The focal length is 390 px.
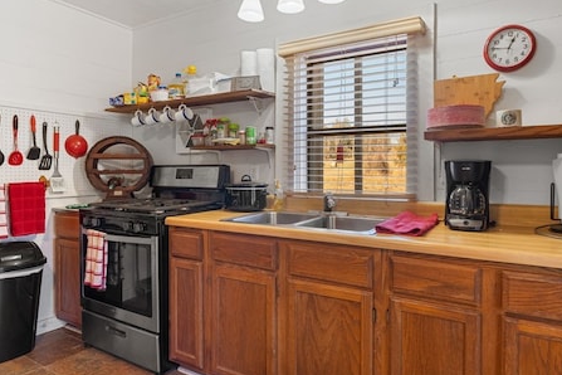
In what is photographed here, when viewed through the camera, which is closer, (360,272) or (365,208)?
(360,272)

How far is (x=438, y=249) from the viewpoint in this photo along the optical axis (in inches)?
57.5

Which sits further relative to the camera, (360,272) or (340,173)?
(340,173)

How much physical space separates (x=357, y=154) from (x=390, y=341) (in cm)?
117

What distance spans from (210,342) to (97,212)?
1107mm

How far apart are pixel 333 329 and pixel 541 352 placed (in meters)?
0.78

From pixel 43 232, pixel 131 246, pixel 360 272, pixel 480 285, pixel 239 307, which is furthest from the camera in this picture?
pixel 43 232

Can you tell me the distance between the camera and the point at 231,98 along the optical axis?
2.73 metres

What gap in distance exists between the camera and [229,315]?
2.08m

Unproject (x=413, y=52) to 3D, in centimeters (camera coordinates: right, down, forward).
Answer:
(75, -76, 216)

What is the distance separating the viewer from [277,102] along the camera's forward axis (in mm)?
2696

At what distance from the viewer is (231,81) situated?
8.73 ft

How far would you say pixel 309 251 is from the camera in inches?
70.6

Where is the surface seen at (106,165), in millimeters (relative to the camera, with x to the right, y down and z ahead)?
(-1430, -185, 3286)

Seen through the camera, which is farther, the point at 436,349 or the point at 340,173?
the point at 340,173

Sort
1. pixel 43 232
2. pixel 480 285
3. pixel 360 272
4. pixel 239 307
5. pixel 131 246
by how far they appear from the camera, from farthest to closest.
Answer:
pixel 43 232, pixel 131 246, pixel 239 307, pixel 360 272, pixel 480 285

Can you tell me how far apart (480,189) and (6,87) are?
3022mm

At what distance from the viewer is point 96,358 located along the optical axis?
8.42ft

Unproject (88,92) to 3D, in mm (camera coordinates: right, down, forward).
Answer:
(-1557, -776, 3237)

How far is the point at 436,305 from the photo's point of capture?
1496 mm

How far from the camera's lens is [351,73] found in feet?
7.92

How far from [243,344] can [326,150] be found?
1.25 m

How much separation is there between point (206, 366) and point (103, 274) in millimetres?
869
